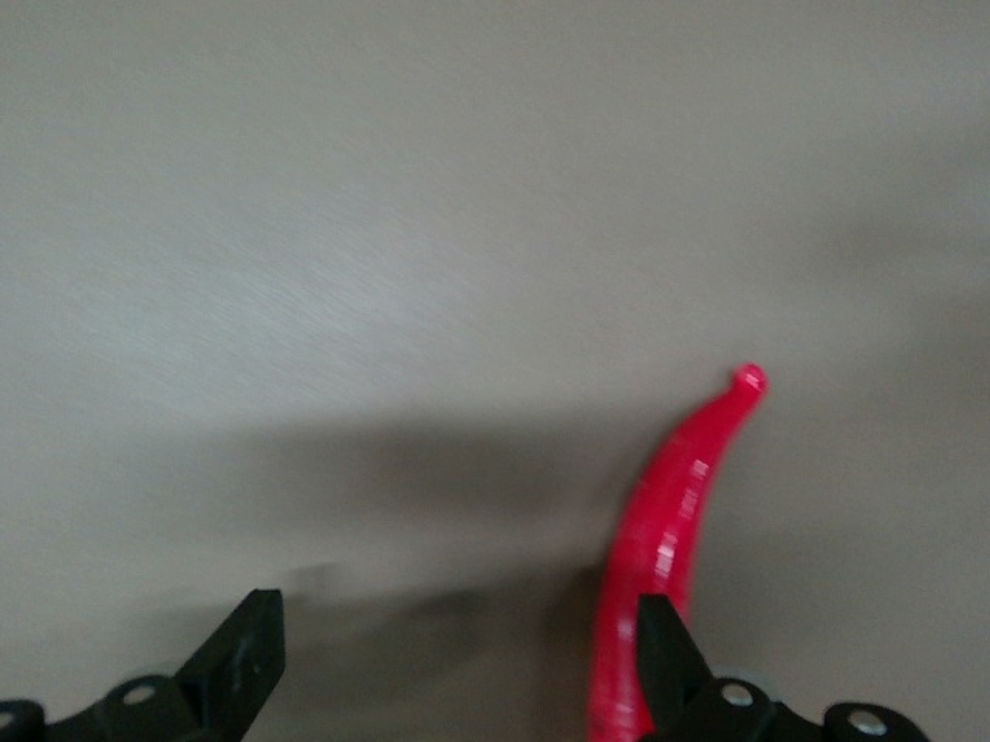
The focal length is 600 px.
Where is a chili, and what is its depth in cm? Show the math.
Location: (673, 510)
Opposite edges: (616, 534), (692, 559)
Apparent size = √((692 - 616)² + (559 - 534)²) = 80 px
Physical size ≈ 2.3 cm
Depth = focal length × physical size / apparent size = 600 × 2.3 / 80 = 17.2 cm
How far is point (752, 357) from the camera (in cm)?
20.4
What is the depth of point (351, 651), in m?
0.177
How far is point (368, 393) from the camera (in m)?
0.179
